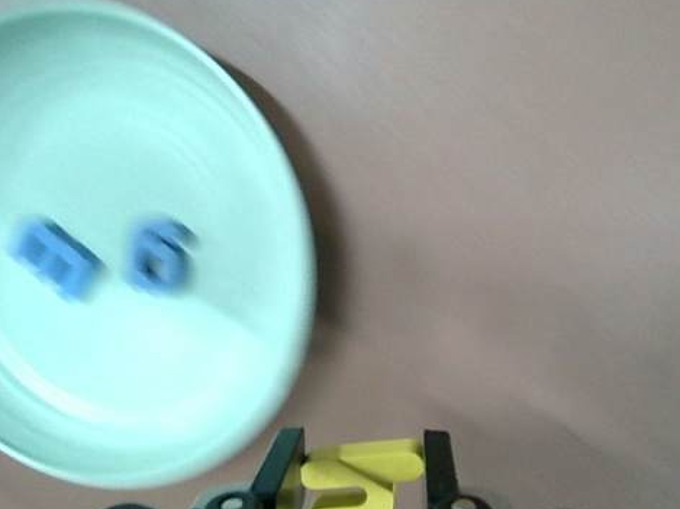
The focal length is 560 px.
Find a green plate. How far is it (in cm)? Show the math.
Position in the image: (84, 121)
Edge pixels: (121, 5), (121, 486)
Size in pixels = 486 - 5 = 481 px
True size ≈ 19.5 cm
Depth = focal length · true size / size in pixels = 560 · 19.5 / 481 = 22.7 cm
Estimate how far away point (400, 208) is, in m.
0.23
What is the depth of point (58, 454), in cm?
25.2
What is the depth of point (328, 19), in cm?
22.1
